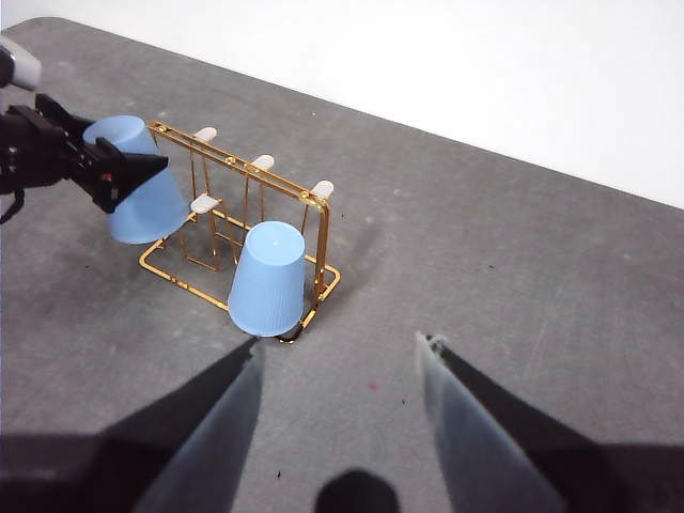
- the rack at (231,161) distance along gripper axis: 37.6 cm
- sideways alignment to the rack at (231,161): left: 12.0 cm
